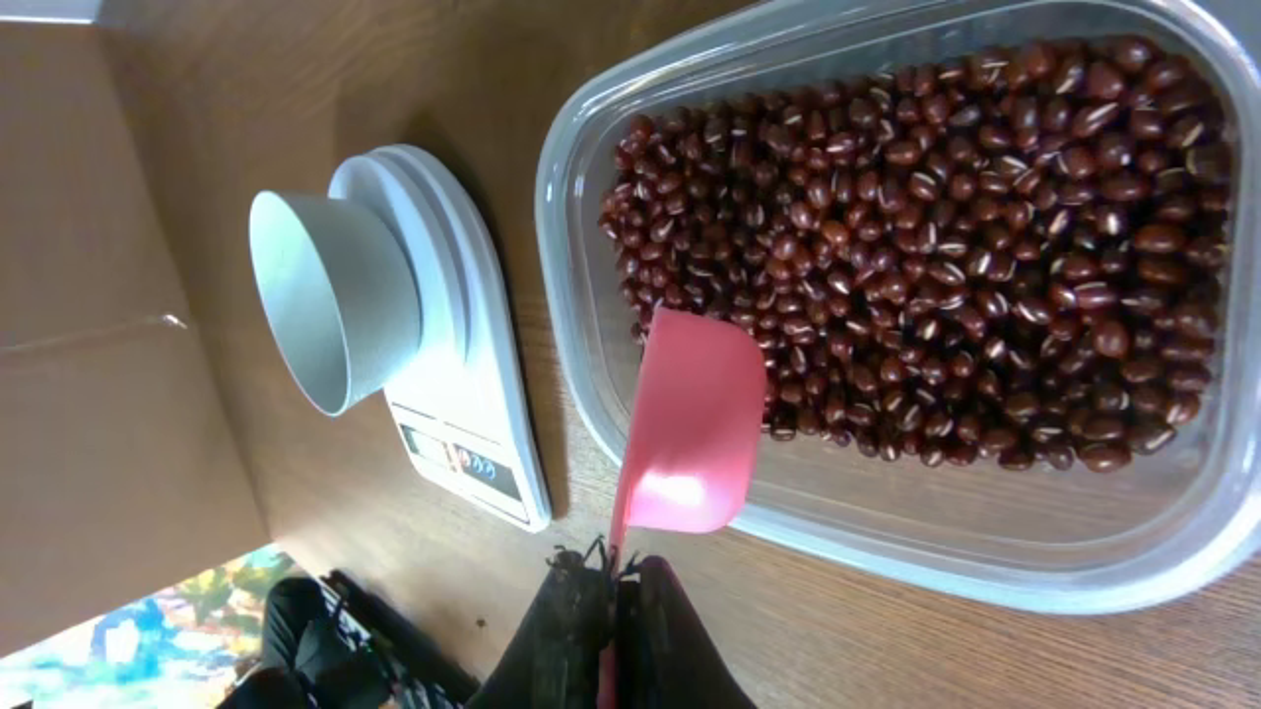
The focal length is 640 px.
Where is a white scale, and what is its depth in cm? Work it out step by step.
Location: (458, 392)
Edges: (391, 147), (492, 513)
Apparent size = sqrt((492 - 391)^2 + (513 - 147)^2) = 380 px
Actual size: about 22.3 cm
Depth = focal length * actual size / apparent size = 640 * 22.3 / 380 = 37.6 cm
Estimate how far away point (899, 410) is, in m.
0.157
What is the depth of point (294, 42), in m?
0.447
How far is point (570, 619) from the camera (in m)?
0.071
